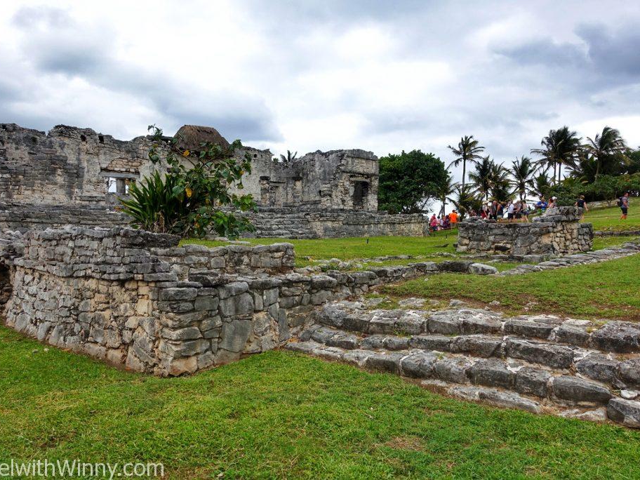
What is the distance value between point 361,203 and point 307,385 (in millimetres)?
24586

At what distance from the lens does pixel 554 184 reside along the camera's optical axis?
3798 cm

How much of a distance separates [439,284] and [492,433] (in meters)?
4.00

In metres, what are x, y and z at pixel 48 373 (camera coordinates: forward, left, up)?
(5.36, 3.34, -1.64)

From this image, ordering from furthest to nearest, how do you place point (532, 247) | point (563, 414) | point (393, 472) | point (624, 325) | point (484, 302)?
point (532, 247) → point (484, 302) → point (624, 325) → point (563, 414) → point (393, 472)

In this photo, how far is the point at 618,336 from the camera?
454 cm

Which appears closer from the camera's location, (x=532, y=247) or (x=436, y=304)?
(x=436, y=304)

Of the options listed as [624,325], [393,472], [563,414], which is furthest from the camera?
[624,325]

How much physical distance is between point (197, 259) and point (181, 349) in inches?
61.9

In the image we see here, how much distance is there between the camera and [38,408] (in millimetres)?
4285

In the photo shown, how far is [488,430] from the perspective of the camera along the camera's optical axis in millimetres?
3690

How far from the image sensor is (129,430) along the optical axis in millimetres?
3788

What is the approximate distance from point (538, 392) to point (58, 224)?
13.9 m

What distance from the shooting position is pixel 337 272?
25.0ft

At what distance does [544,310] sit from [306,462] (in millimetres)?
3995

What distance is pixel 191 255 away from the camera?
6.40 m

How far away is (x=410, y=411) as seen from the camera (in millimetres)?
4100

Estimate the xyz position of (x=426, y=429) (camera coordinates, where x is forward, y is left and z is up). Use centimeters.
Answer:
(374, -90, -160)

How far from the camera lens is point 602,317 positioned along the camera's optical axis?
17.3 ft

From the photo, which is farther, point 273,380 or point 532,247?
point 532,247

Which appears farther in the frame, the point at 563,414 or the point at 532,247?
the point at 532,247

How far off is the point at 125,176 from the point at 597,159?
39479 mm

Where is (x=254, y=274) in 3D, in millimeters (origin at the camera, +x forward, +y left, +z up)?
(6739, 1009, -533)
